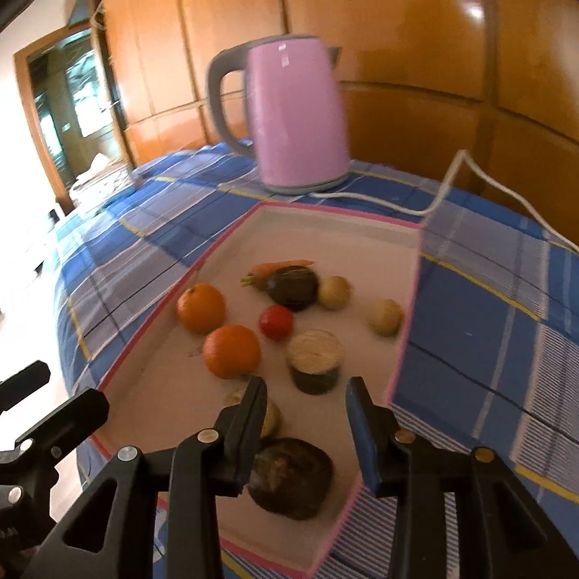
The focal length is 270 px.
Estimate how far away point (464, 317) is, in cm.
20.7
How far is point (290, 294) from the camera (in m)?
0.207
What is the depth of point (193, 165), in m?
0.566
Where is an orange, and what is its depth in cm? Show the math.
Pixel: (231, 348)
Edges: (225, 325), (237, 376)
Span in the image = sqrt((237 - 225)^2 + (376 - 325)^2) = 52 px
Real span ≈ 3.3 cm
Depth = focal length * real span / span in the image = 270 * 3.3 / 52 = 17.1 cm
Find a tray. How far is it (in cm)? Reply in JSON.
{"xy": [161, 393], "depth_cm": 17.9}
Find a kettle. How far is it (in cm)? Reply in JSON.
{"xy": [295, 119], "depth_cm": 28.5}
